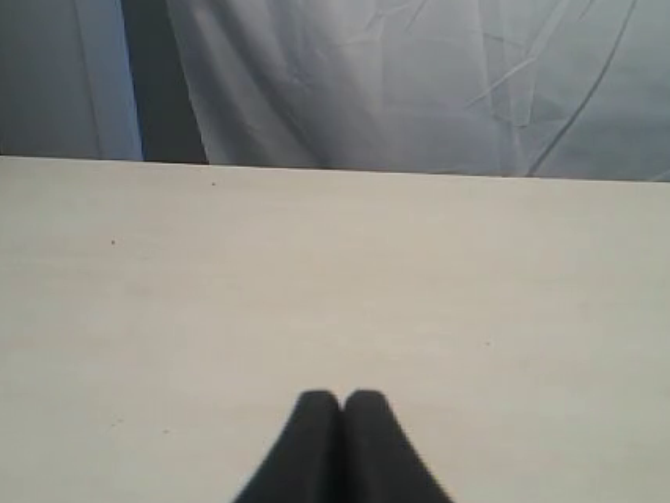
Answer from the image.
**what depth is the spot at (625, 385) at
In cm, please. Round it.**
Around 42 cm.

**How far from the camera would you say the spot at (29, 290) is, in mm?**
About 511 mm.

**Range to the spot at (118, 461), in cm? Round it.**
Its depth is about 37 cm.

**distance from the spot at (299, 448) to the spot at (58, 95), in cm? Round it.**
My estimate is 86 cm.

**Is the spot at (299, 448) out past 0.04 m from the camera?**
yes

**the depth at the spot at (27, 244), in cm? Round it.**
57 cm from the camera.

